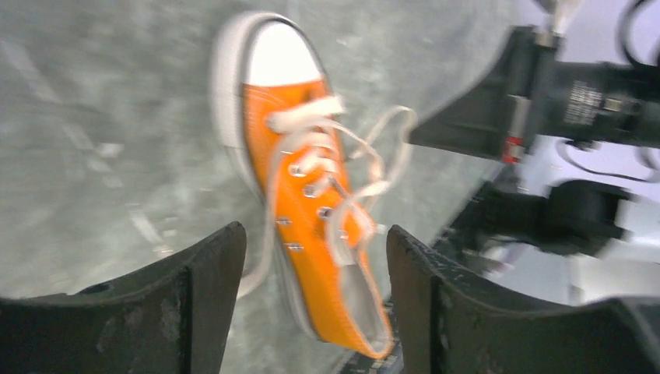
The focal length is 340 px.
the surface at (213, 355) distance from viewpoint (cm)	11
real distance the surface at (614, 171) to the surface at (366, 351) (cm)	64
the surface at (319, 329) depth estimate (cm)	26
